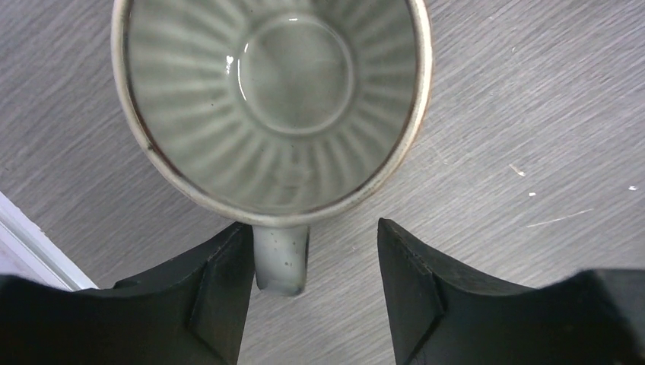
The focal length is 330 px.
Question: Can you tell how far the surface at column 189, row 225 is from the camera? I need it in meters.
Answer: 0.189 meters

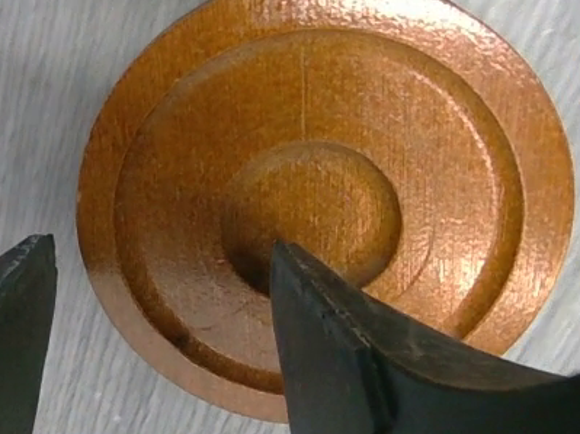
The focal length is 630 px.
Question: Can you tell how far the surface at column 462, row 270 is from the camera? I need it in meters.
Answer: 0.152 meters

